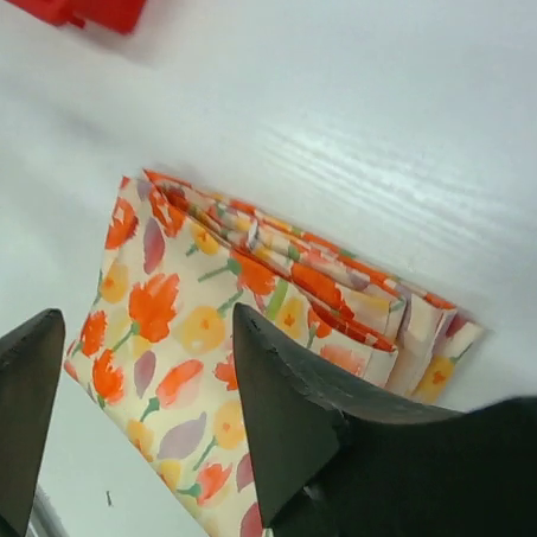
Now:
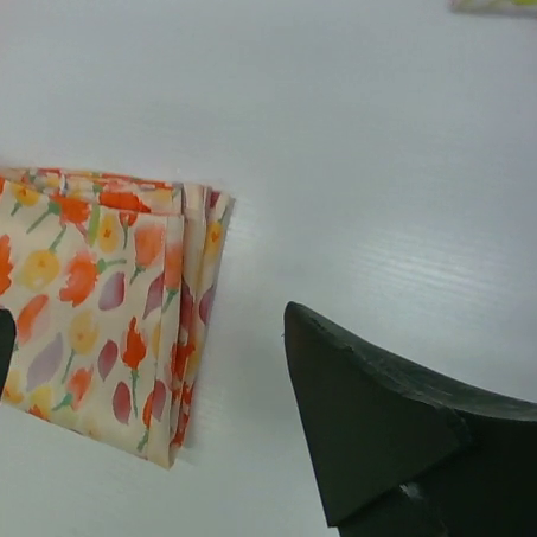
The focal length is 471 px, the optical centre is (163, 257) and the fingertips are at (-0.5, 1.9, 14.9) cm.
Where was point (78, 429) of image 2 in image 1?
[200, 523]
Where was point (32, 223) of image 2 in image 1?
[206, 272]
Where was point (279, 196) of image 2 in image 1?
out of view
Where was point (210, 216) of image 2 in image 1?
[441, 349]
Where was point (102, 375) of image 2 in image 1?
[239, 483]
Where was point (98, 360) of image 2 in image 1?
[239, 465]
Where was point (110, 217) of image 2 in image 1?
[298, 303]
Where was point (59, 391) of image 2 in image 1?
[189, 476]
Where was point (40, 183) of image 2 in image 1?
[228, 222]
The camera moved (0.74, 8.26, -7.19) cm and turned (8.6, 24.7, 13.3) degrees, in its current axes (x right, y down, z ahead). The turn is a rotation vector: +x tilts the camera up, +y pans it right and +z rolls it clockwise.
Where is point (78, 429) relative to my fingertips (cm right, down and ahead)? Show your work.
Same point in image 1: (200, 523)
Lens distortion: small
Without the rotation = (200, 523) rotated by (-8.6, -24.7, -13.3) degrees = (65, 644)
Disparity in y = 644 - 429 = 215 px
Pixels from centre = 644 - 257 = 387 px
Depth = (focal length * move down - pixels from centre * move ahead) / disparity = (471 * 8.26 - 387 * (-7.19)) / 215 = (3890.46 - (-2782.53)) / 215 = 6672.99 / 215 = 31.0 cm
Right of the camera = (x - centre x) * depth / focal length = (78 - 163) * 31.0 / 471 = -5.6 cm
Down from the camera = (y - centre y) * depth / focal length = (429 - 257) * 31.0 / 471 = 11.3 cm
Offset = (right, down, depth) - fingertips = (-5.6, 11.3, 31.0) - (-0.5, 1.9, 14.9) = (-5.1, 9.4, 16.1) cm
Between the fingers? no
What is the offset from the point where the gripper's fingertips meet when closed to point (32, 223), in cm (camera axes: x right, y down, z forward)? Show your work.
Same point in image 1: (206, 272)
Lens distortion: small
Without the rotation = (206, 272) rotated by (-8.6, -24.7, -13.3) degrees = (8, 361)
Disparity in y = 361 - 223 = 138 px
Pixels from centre = 361 - 257 = 104 px
Depth = (focal length * move down - pixels from centre * move ahead) / disparity = (471 * 8.26 - 104 * (-7.19)) / 138 = (3890.46 - (-747.76)) / 138 = 4638.22 / 138 = 33.6 cm
Right of the camera = (x - centre x) * depth / focal length = (32 - 163) * 33.6 / 471 = -9.3 cm
Down from the camera = (y - centre y) * depth / focal length = (223 - 257) * 33.6 / 471 = -2.4 cm
Offset = (right, down, depth) - fingertips = (-9.3, -2.4, 33.6) - (-0.5, 1.9, 14.9) = (-8.8, -4.3, 18.7) cm
Between the fingers? no
